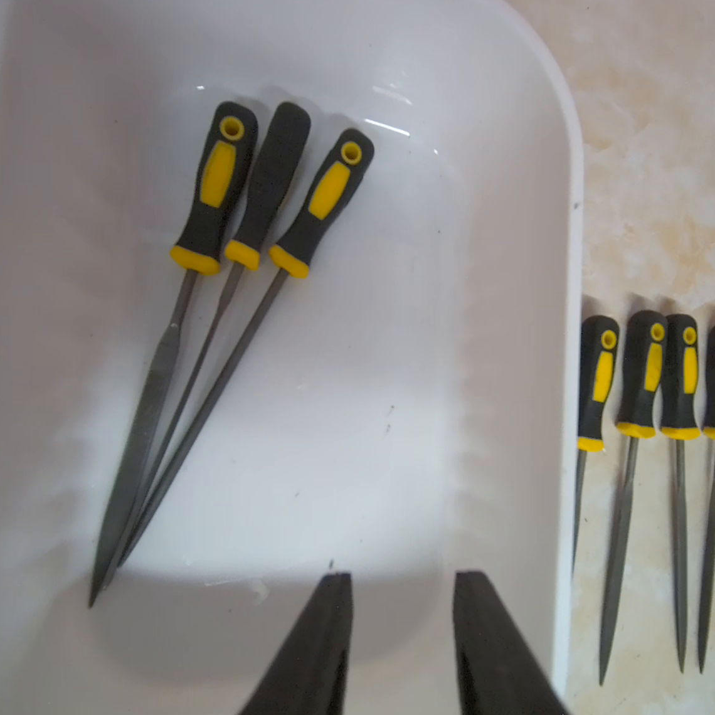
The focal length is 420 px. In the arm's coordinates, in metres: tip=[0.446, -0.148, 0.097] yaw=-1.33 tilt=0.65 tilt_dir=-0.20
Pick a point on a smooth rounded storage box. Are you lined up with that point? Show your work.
Smooth rounded storage box: pixel (570, 244)
Where the gripper would land if it went straight down: (337, 508)
Gap right in the picture: about 0.064 m
Gap up in the picture: about 0.089 m
Picture right, in the arm's axes = (cos(yaw), sin(yaw)) = (cos(-1.33), sin(-1.33)) = (0.238, -0.971)
Picture up, in the arm's axes = (-sin(yaw), cos(yaw)) = (0.971, 0.238)
Move = gap right * picture right + gap up * picture up = 0.064 * (0.238, -0.971) + 0.089 * (0.971, 0.238) = (0.102, -0.041) m
Goal = tip + move = (0.446, -0.148) + (0.102, -0.041) = (0.548, -0.189) m
Distance to move = sqrt(0.102^2 + (-0.041)^2) = 0.110 m
Lined up (within 0.02 m)? 0.110 >= 0.02, so no
